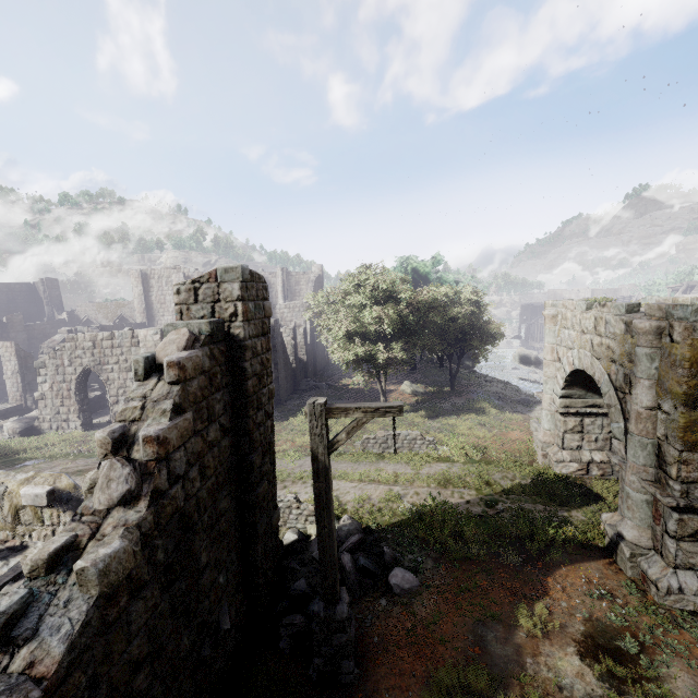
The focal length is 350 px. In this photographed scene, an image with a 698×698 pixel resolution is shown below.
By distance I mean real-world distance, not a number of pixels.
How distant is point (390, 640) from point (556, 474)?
882 cm

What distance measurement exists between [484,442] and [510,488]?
4219mm

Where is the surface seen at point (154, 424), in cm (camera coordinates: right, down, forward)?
(-247, 96, 443)

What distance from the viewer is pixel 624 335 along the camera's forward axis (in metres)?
8.35

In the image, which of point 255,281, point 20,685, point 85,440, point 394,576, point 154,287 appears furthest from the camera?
point 154,287

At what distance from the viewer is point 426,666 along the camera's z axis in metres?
5.98

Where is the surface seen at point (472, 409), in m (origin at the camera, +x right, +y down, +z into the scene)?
(7.41, 3.62, 20.89)

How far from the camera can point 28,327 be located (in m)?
37.3

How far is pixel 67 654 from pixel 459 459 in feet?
41.7

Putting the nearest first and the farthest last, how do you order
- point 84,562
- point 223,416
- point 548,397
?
1. point 84,562
2. point 223,416
3. point 548,397

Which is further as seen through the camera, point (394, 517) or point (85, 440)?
point (85, 440)

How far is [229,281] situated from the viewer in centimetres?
627

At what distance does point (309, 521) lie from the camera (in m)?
10.1

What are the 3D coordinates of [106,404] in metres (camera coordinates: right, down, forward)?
(-18.46, 4.19, 26.55)

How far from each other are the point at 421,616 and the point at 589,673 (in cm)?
280

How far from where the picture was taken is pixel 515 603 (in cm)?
712

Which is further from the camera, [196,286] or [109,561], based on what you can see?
[196,286]

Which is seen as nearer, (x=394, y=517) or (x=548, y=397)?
(x=394, y=517)

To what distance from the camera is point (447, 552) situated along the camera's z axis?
28.9 ft

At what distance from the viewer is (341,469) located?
13531 millimetres

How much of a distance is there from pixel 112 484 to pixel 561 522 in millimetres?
10697

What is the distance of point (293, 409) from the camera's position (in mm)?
22500

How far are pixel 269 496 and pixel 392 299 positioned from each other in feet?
48.5
